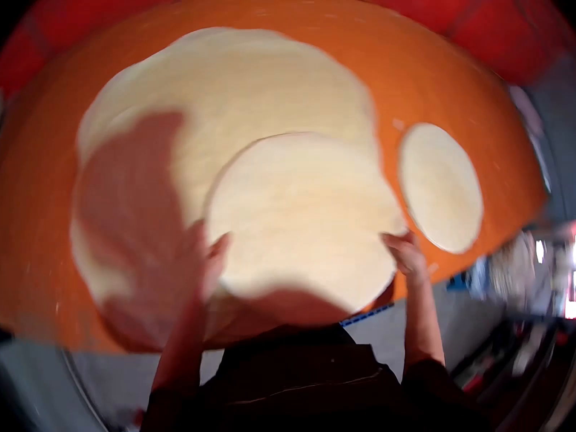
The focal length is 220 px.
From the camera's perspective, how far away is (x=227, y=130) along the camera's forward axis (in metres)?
0.43

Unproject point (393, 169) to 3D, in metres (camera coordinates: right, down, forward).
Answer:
(0.257, -0.114, 0.492)

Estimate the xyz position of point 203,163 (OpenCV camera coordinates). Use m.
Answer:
(-0.167, -0.103, 0.405)

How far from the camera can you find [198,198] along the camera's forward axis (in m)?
0.38

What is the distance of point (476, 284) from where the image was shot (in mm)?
1162

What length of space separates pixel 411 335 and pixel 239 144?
0.51 meters

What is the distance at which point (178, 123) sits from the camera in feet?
1.36

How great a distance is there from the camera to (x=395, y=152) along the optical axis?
50.0 cm

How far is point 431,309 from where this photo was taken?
0.32 metres

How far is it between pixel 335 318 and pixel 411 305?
153 millimetres

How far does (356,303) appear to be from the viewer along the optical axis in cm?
40.4

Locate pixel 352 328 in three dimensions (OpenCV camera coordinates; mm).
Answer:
(414, 722, 1250)

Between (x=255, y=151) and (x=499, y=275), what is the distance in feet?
5.58

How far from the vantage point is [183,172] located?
0.39 metres

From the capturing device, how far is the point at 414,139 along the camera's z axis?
516 mm
